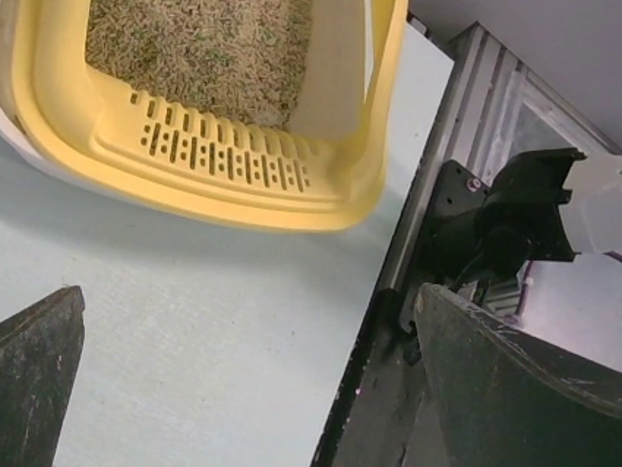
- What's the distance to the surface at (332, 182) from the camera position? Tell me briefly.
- Roughly 405 mm.
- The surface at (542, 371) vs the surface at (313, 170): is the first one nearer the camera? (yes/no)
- yes
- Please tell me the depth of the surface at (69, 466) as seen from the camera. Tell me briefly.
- Around 349 mm.
